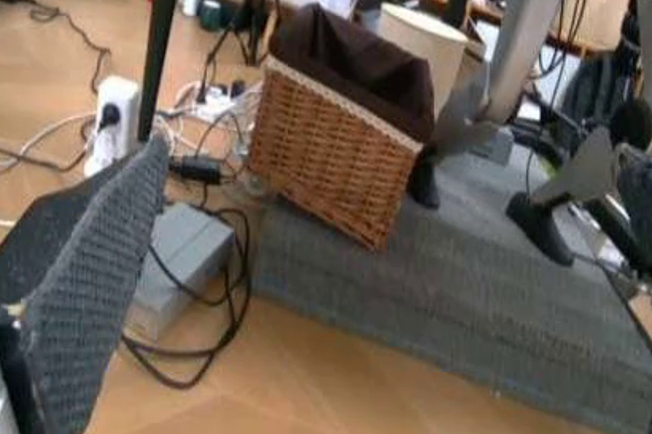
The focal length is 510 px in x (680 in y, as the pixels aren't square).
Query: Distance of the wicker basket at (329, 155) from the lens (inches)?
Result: 37.8 inches or so.
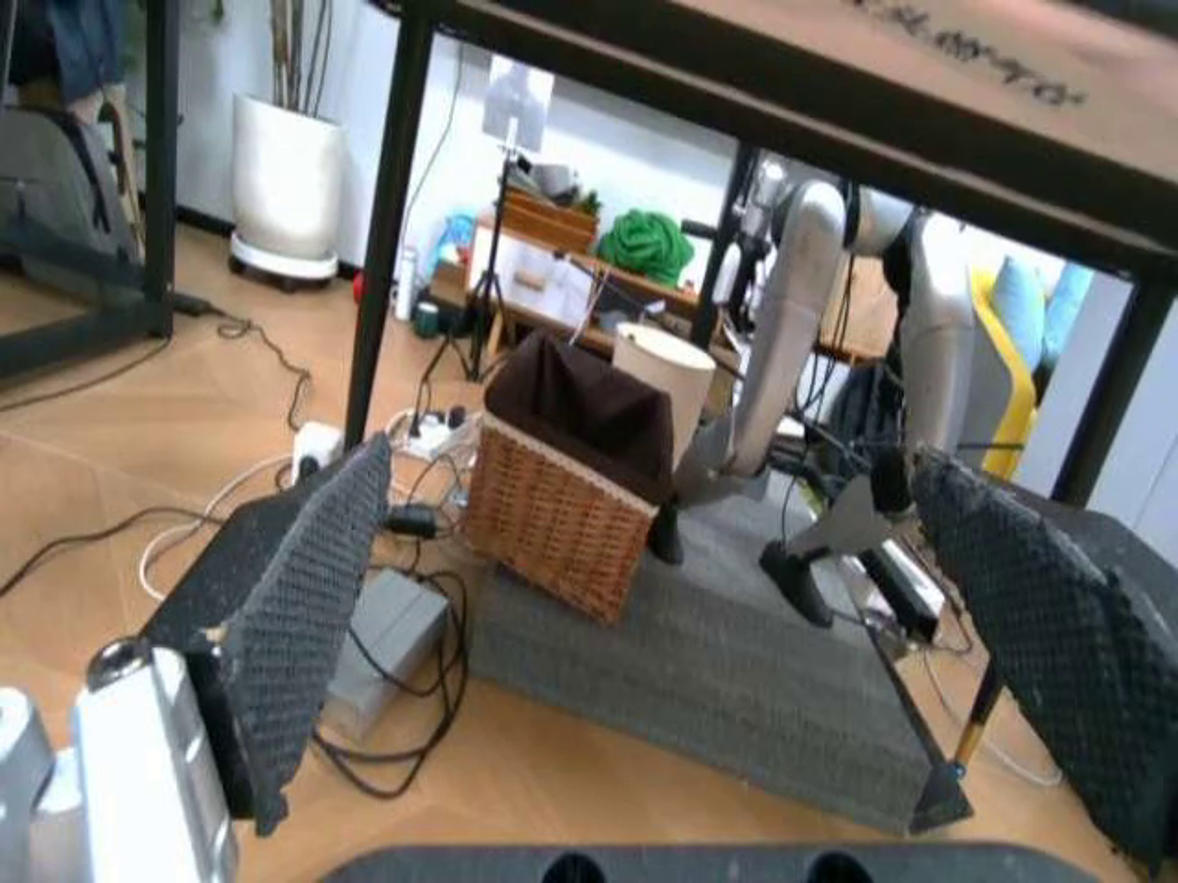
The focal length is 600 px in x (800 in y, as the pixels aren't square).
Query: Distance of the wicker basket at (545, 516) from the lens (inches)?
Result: 38.9 inches or so.
